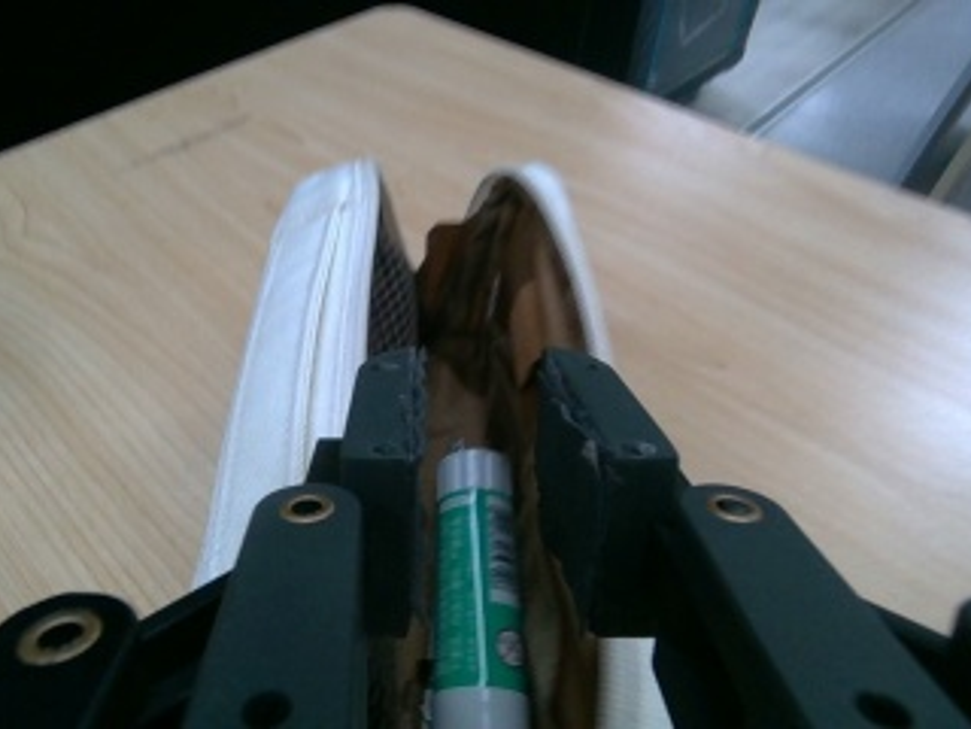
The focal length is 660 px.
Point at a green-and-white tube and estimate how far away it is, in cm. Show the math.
Location: (477, 584)
Edge pixels: (438, 587), (517, 587)
Size in the image = 517 - 438 = 79 px
Real size ≈ 2.2 cm
Distance from the camera = focal length * real size / size in the image = 660 * 2.2 / 79 = 18.4 cm
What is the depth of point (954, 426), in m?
0.254
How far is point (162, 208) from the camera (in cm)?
36.2
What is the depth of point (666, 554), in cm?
7.3
